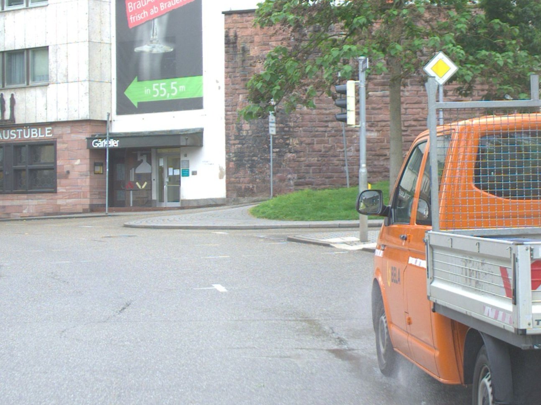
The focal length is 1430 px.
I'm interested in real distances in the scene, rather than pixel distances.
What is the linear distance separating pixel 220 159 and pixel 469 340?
4790 cm

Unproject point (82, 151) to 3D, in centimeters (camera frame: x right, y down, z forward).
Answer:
(-779, -210, 5934)

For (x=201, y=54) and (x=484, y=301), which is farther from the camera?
(x=201, y=54)

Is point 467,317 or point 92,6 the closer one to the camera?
point 467,317

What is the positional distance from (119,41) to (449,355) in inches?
2030

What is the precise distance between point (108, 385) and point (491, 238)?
378 centimetres

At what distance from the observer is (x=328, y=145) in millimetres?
53748

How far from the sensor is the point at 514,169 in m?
8.09

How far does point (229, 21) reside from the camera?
5561cm

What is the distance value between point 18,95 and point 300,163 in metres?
14.5

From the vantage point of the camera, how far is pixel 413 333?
9941 mm

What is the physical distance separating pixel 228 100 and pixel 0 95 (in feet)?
38.9

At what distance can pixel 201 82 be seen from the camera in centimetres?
5654

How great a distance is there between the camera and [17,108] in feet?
201

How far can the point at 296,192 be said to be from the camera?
4433 centimetres

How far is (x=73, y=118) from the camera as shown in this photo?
5945 cm

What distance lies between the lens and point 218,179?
184 ft

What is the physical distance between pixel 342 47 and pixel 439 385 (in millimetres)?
34692

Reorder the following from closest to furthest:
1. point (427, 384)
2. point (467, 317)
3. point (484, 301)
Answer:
point (484, 301) → point (467, 317) → point (427, 384)

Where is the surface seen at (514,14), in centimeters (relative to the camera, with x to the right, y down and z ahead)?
(760, -584, 4477)

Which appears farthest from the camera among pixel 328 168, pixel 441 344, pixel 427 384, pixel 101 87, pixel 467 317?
pixel 101 87

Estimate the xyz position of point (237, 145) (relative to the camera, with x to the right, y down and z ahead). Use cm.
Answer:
(-127, -219, 5534)

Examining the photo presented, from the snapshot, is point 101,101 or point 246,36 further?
point 101,101
